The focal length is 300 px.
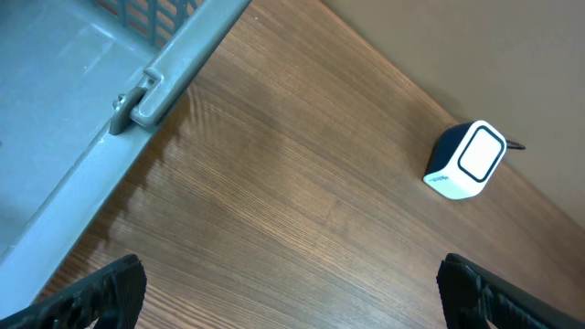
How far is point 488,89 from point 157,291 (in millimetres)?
593

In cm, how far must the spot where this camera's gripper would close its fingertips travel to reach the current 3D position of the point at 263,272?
33.3

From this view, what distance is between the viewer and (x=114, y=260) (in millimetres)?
343

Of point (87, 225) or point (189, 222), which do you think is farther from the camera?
point (189, 222)

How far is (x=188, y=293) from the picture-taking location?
0.368 meters

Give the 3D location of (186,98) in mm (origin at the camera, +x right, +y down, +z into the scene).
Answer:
(-146, -91, 399)

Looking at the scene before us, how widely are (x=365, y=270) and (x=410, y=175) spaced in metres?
0.187

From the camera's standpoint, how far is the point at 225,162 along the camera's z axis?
1.338 feet

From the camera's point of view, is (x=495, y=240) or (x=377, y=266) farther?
(x=495, y=240)

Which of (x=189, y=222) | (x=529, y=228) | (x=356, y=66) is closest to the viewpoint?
(x=189, y=222)

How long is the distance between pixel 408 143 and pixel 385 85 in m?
0.112

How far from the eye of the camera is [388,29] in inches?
19.62

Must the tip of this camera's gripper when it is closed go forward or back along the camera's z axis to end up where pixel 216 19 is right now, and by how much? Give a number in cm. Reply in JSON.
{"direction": "forward", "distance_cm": 4.1}

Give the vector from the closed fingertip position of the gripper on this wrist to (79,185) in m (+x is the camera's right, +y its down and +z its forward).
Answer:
(-0.083, -0.026, 0.019)

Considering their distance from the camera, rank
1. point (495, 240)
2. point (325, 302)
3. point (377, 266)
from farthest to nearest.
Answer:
point (495, 240)
point (377, 266)
point (325, 302)

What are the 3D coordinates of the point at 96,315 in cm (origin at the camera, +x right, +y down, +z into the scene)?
(-5.1, 3.8, 7.5)

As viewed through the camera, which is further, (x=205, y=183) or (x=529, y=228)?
(x=529, y=228)

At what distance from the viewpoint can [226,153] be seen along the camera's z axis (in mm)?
410

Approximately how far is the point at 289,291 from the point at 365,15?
17.89 inches

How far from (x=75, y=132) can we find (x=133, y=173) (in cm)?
7.6

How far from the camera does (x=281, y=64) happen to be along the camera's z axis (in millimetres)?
462

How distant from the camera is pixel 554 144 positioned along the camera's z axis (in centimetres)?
53.9

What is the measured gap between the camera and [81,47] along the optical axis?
0.348 m

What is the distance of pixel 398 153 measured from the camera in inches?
20.67

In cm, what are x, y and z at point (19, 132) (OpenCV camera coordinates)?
(-29.6, -3.6, 31.7)

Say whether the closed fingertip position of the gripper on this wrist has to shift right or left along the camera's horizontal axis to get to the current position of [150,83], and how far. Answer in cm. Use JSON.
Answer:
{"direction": "left", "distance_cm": 5.9}

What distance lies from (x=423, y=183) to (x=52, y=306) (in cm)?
55.4
